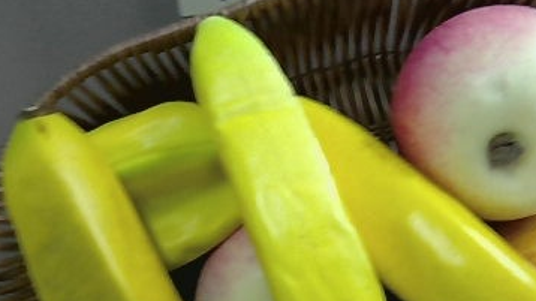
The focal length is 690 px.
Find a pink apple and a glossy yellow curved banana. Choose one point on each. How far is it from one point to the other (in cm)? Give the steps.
Pink apple: pixel (500, 114), depth ≈ 23.9 cm
Glossy yellow curved banana: pixel (324, 283), depth ≈ 21.9 cm
Gap in the image plane ≈ 8.4 cm
Depth gap = 23.9 − 21.9 = 2.0 cm
Total distance = √(gap in the image plane² + depth gap²) = √(8.4² + 2.0²) = 8.6 cm
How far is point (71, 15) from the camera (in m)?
0.336
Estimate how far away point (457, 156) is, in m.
0.247
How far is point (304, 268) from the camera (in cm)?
22.0
